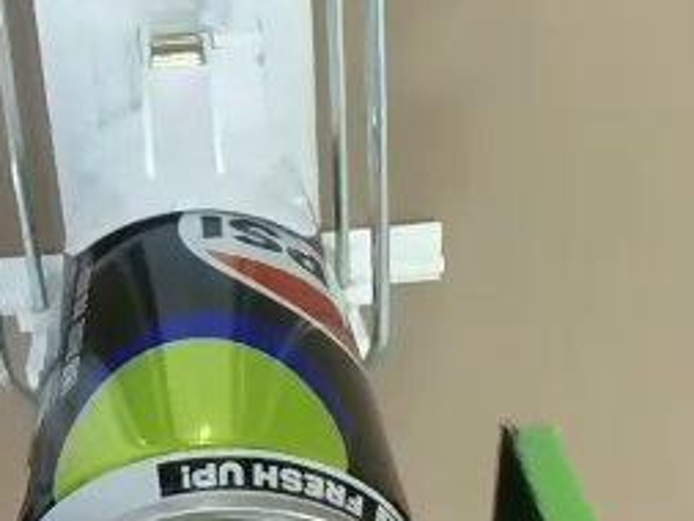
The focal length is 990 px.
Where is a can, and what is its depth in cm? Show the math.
Position in the image: (218, 429)
Edge pixels: (27, 494), (400, 480)
Size in the image = √((400 - 27)² + (494 - 480)²) = 373 px
True size ≈ 5.0 cm
Distance = focal length × true size / size in the image = 990 × 5.0 / 373 = 13.3 cm
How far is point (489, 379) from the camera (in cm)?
28.4
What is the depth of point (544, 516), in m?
0.116
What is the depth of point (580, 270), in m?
0.270
